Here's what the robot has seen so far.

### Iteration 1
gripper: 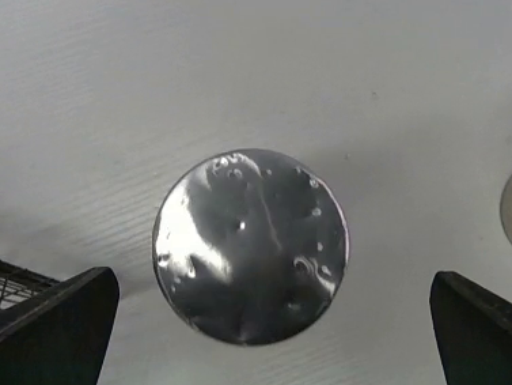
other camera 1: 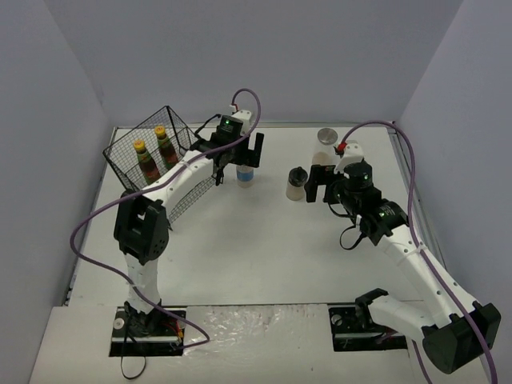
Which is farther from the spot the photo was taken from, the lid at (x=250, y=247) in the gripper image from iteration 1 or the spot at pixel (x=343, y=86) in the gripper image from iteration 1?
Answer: spot at pixel (x=343, y=86) in the gripper image from iteration 1
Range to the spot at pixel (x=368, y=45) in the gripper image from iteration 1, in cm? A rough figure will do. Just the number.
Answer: 30

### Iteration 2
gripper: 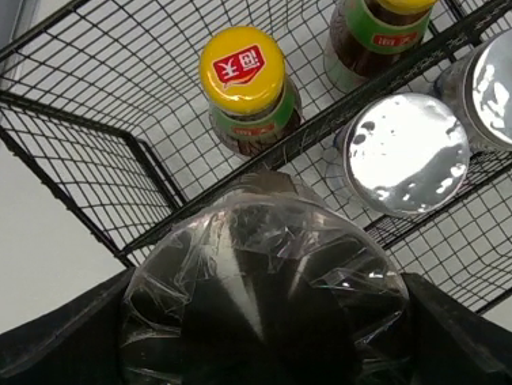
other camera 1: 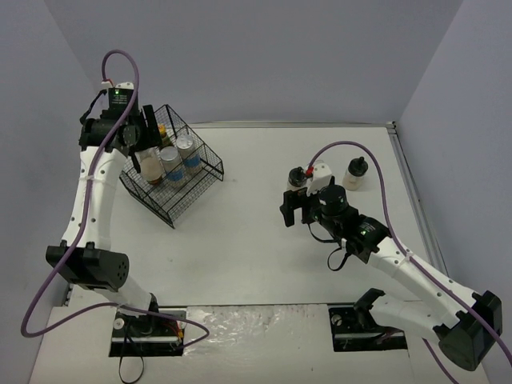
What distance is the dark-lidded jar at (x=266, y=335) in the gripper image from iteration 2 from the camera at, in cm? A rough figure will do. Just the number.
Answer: 11
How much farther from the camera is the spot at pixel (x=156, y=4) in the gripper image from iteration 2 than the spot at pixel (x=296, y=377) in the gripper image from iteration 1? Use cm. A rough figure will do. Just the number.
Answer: 15
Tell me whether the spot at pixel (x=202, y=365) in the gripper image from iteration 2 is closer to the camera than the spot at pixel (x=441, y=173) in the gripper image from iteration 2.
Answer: Yes.
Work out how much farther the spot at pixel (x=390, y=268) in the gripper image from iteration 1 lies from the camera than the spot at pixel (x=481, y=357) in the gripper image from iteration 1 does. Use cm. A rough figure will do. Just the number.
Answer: 19
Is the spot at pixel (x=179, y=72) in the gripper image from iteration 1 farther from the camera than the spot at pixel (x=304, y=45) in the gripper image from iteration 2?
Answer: No.
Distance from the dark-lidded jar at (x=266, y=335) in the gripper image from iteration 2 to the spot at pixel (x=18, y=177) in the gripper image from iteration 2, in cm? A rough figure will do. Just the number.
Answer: 39
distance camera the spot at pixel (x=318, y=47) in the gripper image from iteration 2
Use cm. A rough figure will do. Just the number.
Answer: 43
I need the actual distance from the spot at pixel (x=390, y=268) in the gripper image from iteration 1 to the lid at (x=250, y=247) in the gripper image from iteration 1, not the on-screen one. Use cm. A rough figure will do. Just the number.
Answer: 17
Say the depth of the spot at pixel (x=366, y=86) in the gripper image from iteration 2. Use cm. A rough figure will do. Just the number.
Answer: 24
